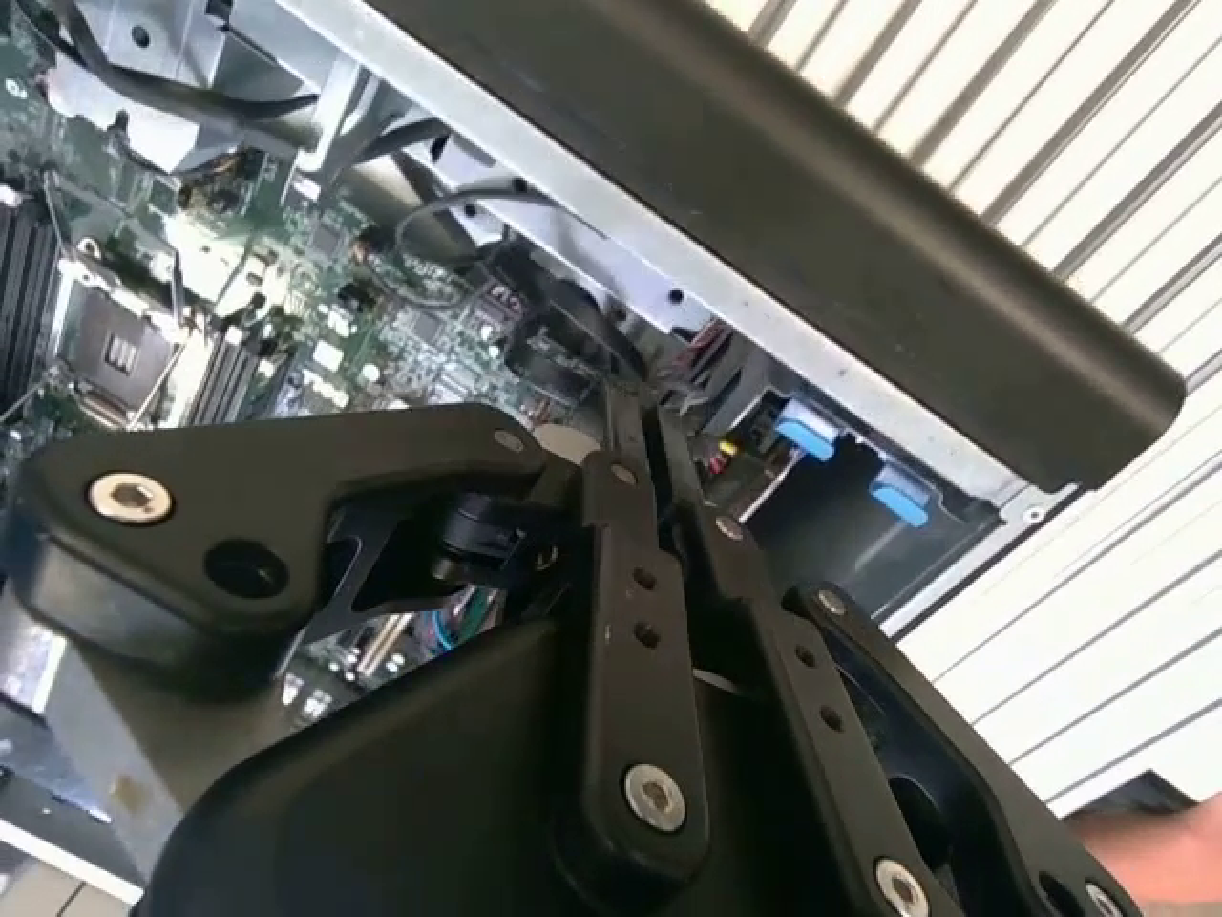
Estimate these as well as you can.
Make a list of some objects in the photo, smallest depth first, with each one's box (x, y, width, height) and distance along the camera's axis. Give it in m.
- blue plastic latch: [775, 401, 65, 61], 0.193 m
- blue plastic latch: [869, 466, 63, 61], 0.197 m
- black cable: [15, 0, 302, 159], 0.211 m
- black cable: [353, 118, 98, 46], 0.221 m
- black cable: [395, 187, 164, 82], 0.241 m
- black cable: [390, 151, 106, 116], 0.335 m
- black cable: [544, 281, 103, 101], 0.336 m
- black cable: [107, 128, 132, 53], 0.338 m
- black cable: [365, 262, 107, 51], 0.352 m
- black cable: [502, 329, 94, 78], 0.358 m
- green motherboard: [0, 29, 558, 443], 0.364 m

